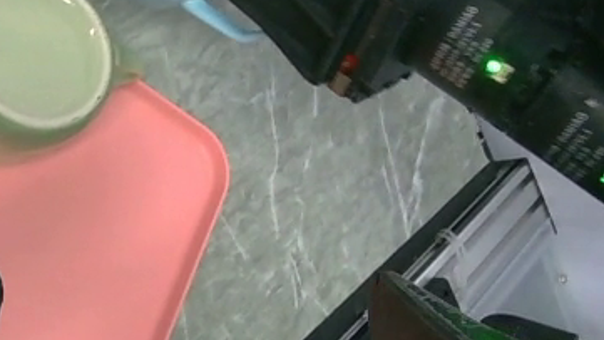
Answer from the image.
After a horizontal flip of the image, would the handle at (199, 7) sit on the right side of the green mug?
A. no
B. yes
A. no
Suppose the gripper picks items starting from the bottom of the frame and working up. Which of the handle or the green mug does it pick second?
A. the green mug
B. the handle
B. the handle
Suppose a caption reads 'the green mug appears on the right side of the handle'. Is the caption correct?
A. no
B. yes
A. no
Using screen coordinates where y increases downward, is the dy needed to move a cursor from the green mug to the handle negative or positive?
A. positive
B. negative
B. negative
